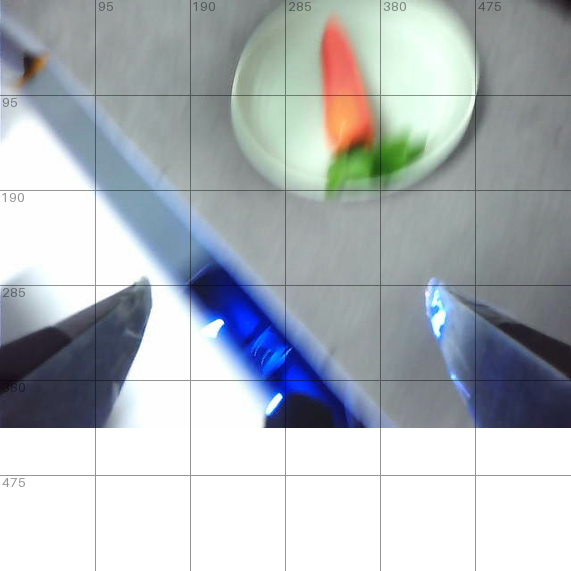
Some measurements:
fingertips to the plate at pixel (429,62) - 280 millimeters
